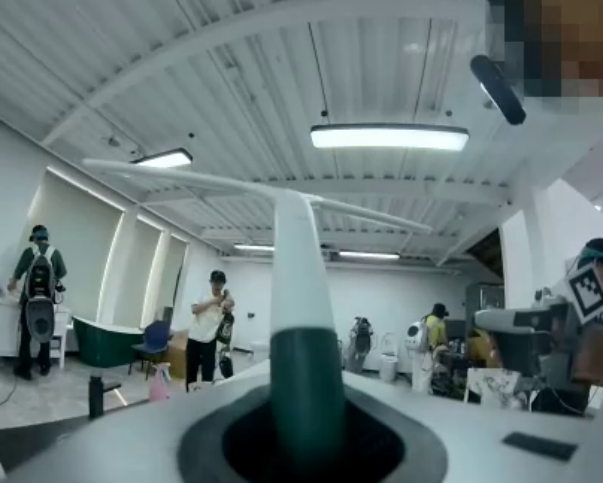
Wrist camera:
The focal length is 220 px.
- additional distance the spot at (200,270) beyond the spot at (496,176): 3.20 meters
- camera depth of the spot at (248,354): 4.86 meters
- range to the spot at (238,176): 2.88 meters
- the spot at (205,69) range from camera: 1.43 meters
- camera depth of the spot at (132,297): 3.56 meters
- estimated 3D distance, the spot at (132,297) to the spot at (205,69): 3.98 meters
- d(the spot at (248,354), the spot at (496,176)): 5.65 meters
- sensor-to-spot at (426,260) distance: 4.94 meters
